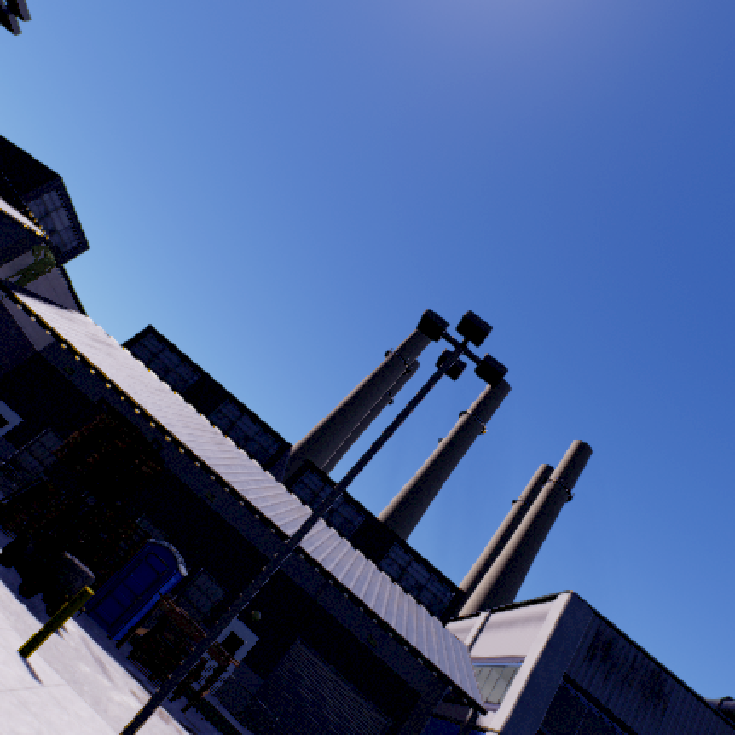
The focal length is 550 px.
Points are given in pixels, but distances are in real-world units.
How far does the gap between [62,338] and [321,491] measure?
1443cm

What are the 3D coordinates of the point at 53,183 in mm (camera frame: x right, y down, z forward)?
(-13922, -8253, 25517)

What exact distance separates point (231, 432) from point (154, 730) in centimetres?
1878

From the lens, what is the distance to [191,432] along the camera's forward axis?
22.7 metres

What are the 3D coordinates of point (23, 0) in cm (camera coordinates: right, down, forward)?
(-946, -1017, 1576)

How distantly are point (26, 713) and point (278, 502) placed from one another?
15.6m

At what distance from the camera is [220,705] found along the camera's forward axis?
69.9ft

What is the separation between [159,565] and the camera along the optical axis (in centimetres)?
1871

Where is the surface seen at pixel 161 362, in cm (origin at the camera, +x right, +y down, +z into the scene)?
(-1137, -27, 3153)

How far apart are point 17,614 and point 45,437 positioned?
16035 millimetres

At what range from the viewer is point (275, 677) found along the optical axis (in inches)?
899

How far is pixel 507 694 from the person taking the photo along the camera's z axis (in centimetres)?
1751

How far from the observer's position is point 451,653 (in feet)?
68.7

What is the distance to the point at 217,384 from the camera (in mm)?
31289

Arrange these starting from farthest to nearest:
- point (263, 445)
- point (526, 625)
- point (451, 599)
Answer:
point (263, 445), point (451, 599), point (526, 625)

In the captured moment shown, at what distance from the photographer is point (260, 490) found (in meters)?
22.3

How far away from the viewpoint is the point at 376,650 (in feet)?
77.4

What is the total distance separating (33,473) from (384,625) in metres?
16.9

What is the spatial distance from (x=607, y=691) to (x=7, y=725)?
1743 centimetres

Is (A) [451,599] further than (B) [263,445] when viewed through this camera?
No

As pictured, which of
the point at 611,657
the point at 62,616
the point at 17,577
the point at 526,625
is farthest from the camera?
the point at 526,625

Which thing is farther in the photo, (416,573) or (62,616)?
(416,573)

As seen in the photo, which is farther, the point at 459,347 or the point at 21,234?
the point at 21,234
